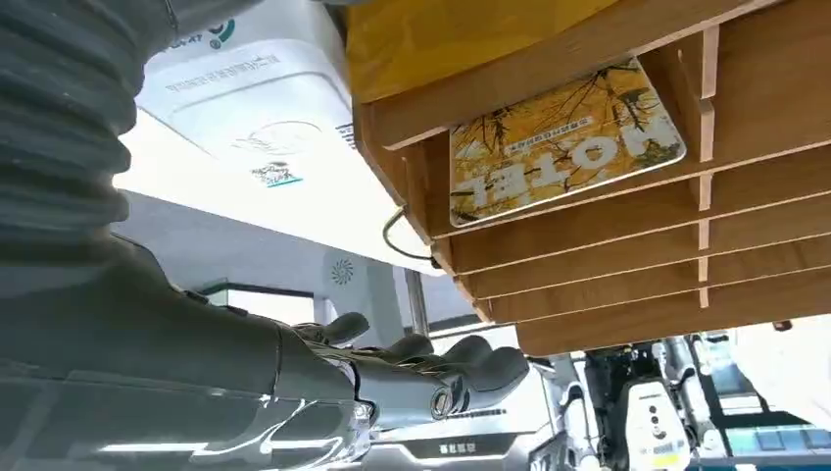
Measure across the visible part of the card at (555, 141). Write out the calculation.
Real size ≈ 5.4 cm
Opposite edges: (451, 175), (664, 107)
Apparent size = √((664 - 451)² + (175 - 107)²) = 224 px
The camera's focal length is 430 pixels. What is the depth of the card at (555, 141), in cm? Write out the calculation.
Distance from the camera = focal length · real size / apparent size = 430 · 5.4 / 224 = 10.4 cm
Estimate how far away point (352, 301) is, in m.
1.477
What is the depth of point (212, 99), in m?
0.164
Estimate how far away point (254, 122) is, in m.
0.181
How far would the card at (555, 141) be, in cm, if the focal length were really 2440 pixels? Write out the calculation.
Distance from the camera = focal length · real size / apparent size = 2440 · 5.4 / 224 = 58.8 cm
